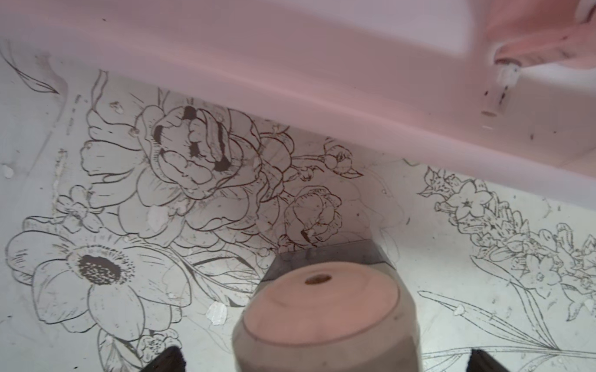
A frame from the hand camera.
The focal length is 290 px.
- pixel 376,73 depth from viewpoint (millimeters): 140
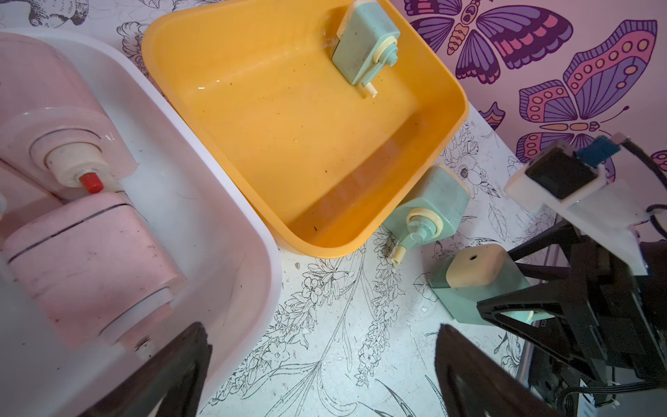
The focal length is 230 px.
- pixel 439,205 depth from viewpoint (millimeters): 230
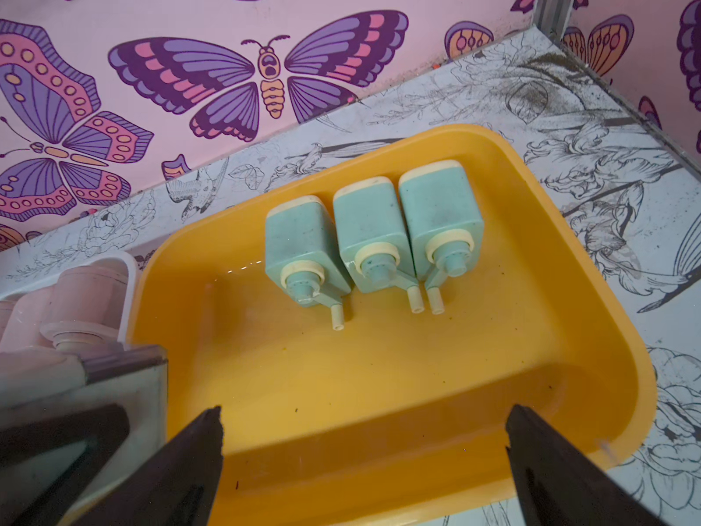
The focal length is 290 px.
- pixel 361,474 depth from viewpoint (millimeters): 224
